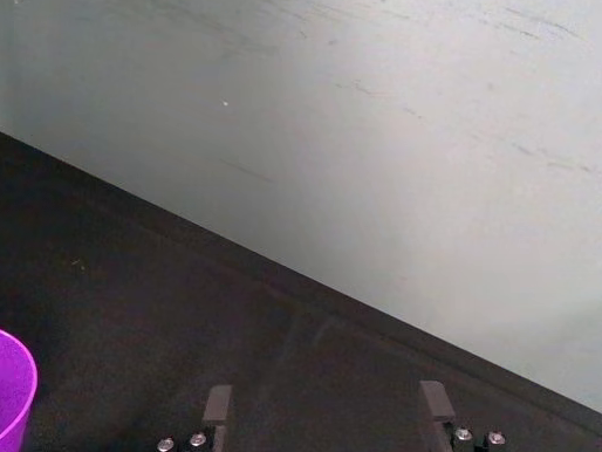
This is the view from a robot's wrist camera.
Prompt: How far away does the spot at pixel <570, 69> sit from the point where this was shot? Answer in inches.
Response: 21.7

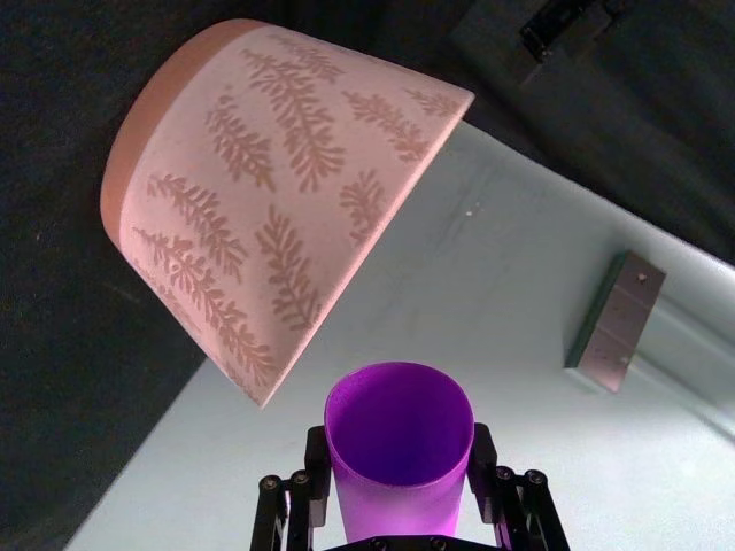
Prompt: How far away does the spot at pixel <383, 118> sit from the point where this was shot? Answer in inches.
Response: 4.3

